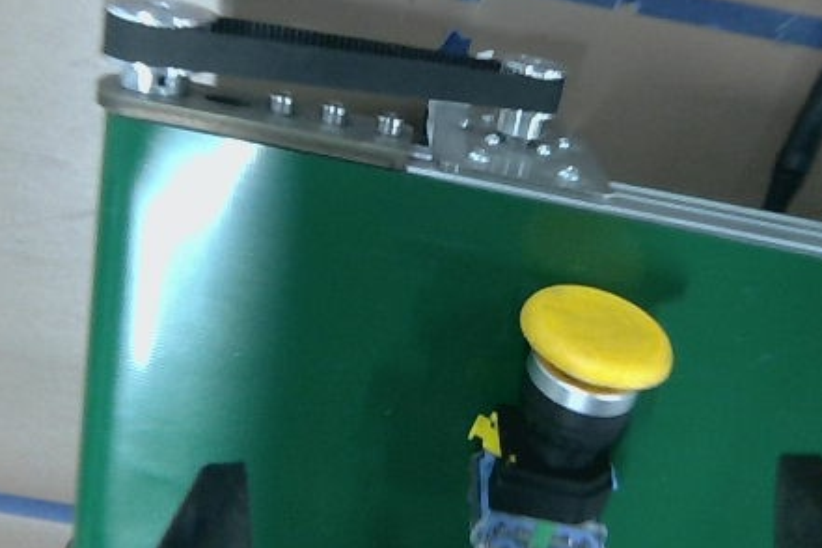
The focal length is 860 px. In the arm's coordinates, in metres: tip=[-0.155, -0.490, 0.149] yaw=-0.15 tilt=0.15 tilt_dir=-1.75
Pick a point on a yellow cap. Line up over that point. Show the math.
Yellow cap: at (584, 330)
Spot straight below the gripper: (486, 310)
Gap right in the picture ≈ 0.024 m
Gap up in the picture ≈ 0.000 m
Picture right, in the arm's axes = (cos(yaw), sin(yaw)) = (cos(-0.15), sin(-0.15)) = (0.989, -0.149)
Picture up, in the arm's axes = (-sin(yaw), cos(yaw)) = (0.149, 0.989)
Move = gap right × picture right + gap up × picture up = 0.024 × (0.989, -0.149) + 0.000 × (0.149, 0.989) = (0.024, -0.004) m
Goal = tip + move = (-0.155, -0.490) + (0.024, -0.004) = (-0.131, -0.494) m
Distance to move = √(0.024² + (-0.004)²) = 0.024 m
Lined up to begin with (within 0.02 m)? 0.024 ≥ 0.02, so no
